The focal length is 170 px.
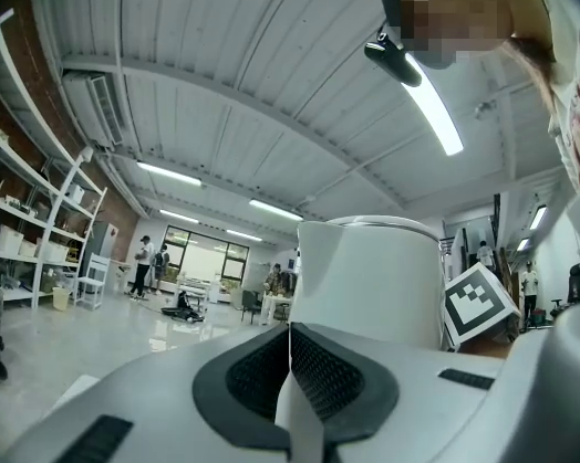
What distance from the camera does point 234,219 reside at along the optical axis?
5012 millimetres

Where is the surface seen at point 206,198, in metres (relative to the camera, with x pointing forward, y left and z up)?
(4.156, 2.218, 0.897)

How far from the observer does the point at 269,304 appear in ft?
12.176

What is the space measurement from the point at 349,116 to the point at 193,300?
5337 mm

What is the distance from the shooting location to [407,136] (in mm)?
1735

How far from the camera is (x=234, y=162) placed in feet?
9.083

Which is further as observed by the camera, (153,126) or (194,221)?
(194,221)

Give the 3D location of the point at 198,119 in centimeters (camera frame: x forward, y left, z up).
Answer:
(193.2, 126.5, 157.2)

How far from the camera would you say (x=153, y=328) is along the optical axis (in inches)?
77.22

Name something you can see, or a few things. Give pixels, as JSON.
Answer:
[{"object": "thin white strip", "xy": [308, 429]}]

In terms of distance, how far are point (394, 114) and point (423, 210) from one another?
6.623ft

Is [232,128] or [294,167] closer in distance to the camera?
[232,128]

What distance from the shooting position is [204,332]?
8.266ft

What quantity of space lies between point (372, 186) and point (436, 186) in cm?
132.7

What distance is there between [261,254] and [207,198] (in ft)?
7.789

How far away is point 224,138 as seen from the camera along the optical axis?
7.410 feet

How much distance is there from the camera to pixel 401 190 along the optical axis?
274.3cm

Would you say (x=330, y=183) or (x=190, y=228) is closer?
(x=330, y=183)
